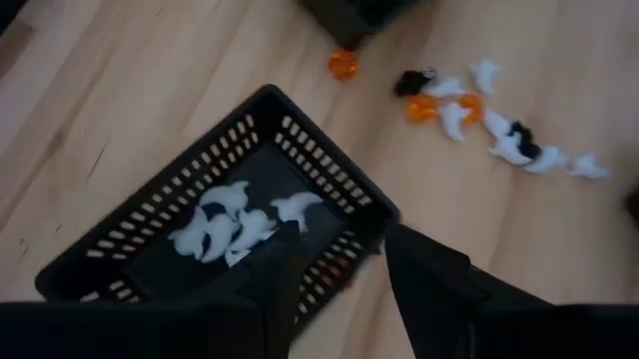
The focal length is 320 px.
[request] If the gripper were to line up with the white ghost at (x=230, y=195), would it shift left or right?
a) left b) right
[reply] a
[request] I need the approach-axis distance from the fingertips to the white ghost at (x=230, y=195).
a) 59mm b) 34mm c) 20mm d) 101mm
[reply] d
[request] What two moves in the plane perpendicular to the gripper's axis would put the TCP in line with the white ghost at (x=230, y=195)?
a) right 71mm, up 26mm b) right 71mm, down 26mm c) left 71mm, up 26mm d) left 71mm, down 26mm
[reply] d
